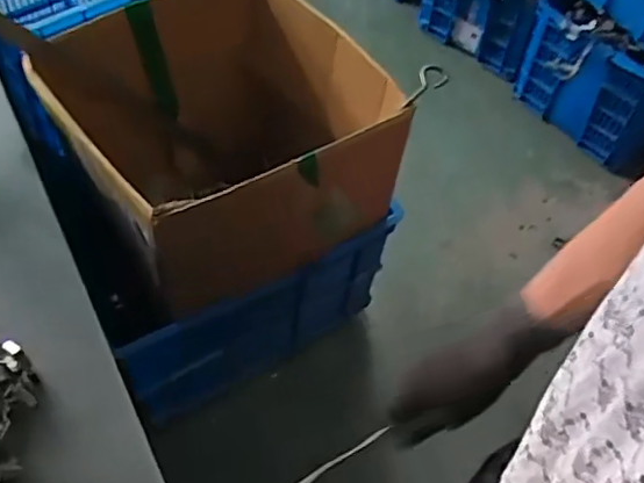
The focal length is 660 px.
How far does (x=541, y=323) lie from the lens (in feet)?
2.096

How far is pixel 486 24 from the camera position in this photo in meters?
2.199

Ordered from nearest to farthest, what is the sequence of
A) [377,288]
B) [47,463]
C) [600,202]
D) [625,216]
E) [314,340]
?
[625,216], [47,463], [314,340], [377,288], [600,202]

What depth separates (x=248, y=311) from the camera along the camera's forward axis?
51.41 inches

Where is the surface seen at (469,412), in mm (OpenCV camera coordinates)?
(150, 177, 712)

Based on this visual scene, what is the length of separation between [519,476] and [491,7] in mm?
1953

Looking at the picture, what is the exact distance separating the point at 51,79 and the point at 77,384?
0.682 meters

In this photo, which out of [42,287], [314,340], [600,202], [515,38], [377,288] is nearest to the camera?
[42,287]

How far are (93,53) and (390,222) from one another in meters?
0.682

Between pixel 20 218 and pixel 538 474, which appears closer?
pixel 538 474

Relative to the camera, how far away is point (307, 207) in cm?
109.1

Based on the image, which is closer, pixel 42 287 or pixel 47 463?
pixel 47 463

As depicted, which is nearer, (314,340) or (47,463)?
(47,463)

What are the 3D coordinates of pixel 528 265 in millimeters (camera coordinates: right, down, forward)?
(549, 62, 1853)

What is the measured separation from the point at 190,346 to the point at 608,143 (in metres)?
1.445

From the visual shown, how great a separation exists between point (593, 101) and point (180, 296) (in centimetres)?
137.4

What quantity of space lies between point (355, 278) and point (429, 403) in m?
0.806

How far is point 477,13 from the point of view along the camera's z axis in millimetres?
2238

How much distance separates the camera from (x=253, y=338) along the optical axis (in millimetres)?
1438

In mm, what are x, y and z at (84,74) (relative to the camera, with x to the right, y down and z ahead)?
(-471, -330, 1253)

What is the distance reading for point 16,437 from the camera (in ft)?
2.470

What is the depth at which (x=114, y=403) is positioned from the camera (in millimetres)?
787

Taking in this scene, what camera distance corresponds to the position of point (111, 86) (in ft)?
4.213
